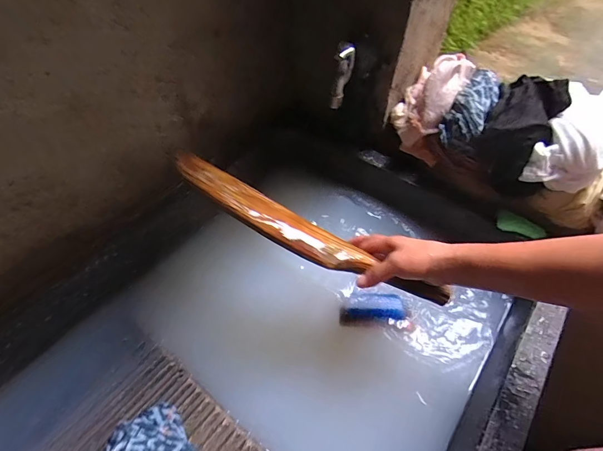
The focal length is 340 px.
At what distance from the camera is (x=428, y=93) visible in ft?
1.791

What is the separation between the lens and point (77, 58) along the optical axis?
1.207 feet

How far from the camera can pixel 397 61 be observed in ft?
1.791

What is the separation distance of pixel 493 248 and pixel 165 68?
1.533 ft

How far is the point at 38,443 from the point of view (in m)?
0.431

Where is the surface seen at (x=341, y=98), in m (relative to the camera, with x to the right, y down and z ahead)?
(0.058, -0.184, 0.497)

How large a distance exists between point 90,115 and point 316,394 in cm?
46.6

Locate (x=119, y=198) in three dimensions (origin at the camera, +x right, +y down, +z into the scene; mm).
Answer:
(-264, -39, 498)

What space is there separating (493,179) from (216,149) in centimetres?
46.6

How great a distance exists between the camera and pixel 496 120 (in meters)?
0.503

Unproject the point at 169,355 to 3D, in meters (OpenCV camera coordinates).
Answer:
(-0.189, 0.187, 0.492)

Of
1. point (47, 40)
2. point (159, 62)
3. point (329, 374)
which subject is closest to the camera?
point (47, 40)

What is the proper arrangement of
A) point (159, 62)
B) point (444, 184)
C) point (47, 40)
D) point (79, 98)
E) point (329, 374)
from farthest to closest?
point (444, 184)
point (329, 374)
point (159, 62)
point (79, 98)
point (47, 40)

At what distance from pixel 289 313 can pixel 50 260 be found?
336 mm

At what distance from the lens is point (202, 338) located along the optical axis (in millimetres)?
504

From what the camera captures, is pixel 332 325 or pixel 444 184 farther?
pixel 444 184

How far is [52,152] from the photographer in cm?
40.0

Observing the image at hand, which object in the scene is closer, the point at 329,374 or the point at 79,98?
the point at 79,98

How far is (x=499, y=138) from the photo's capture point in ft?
1.638

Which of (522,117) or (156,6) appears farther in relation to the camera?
(522,117)

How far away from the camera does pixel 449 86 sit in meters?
0.554

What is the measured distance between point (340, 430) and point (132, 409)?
274 millimetres

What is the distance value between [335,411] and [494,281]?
10.75 inches
